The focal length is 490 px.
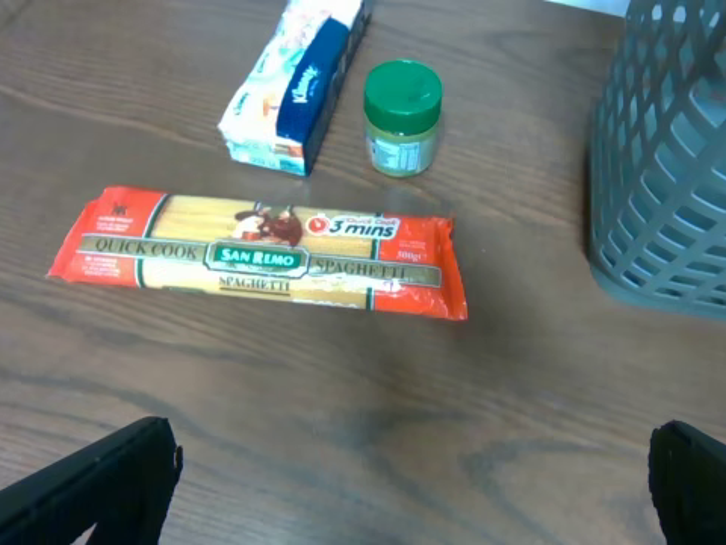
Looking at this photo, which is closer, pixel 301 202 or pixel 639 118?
pixel 639 118

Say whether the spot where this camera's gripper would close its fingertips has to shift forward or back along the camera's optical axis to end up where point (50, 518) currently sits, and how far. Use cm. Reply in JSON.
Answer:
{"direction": "back", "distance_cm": 2.6}

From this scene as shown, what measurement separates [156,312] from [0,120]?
0.905ft

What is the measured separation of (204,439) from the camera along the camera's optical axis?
0.358 meters

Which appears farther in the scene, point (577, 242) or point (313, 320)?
point (577, 242)

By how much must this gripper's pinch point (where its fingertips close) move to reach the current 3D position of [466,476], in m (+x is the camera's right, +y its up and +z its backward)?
(0.064, -0.110, -0.244)

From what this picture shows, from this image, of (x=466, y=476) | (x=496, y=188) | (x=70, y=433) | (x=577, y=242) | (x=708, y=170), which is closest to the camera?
(x=708, y=170)

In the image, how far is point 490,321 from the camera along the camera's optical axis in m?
0.394

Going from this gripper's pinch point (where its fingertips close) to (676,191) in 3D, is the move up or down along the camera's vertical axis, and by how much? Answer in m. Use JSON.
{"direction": "up", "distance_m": 0.080}

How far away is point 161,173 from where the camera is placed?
1.550 feet

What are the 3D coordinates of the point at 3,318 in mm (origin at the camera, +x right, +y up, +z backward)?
(-276, -36, -406)

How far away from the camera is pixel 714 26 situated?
0.206m

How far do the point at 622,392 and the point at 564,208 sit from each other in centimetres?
17.5

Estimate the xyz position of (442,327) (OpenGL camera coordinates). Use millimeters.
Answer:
(65, -45, -392)

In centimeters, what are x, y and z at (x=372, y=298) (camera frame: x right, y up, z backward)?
(0.9, -2.1, -38.4)

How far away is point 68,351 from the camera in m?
0.392

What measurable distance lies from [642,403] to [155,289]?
15.60 inches

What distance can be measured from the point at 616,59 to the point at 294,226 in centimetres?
29.5

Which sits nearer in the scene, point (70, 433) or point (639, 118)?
point (639, 118)

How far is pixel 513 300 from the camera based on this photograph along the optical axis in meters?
0.402

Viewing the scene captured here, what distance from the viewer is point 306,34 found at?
474mm

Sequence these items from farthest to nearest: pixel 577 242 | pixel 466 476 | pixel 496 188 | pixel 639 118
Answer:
pixel 496 188 → pixel 577 242 → pixel 466 476 → pixel 639 118

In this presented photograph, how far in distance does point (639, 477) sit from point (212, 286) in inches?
13.74

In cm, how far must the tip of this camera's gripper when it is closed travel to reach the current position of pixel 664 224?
27.6

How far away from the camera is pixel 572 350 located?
380 millimetres

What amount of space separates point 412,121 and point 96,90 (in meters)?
0.342

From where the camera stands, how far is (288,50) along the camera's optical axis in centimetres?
46.5
